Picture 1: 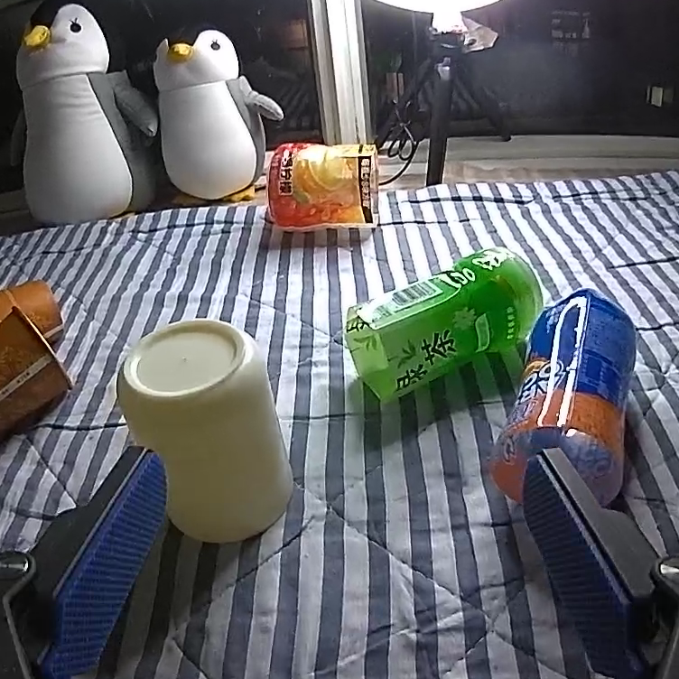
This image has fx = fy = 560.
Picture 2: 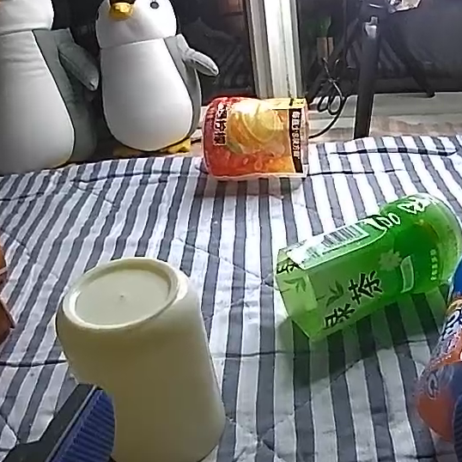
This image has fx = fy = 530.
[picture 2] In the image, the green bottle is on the right.
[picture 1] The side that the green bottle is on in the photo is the right.
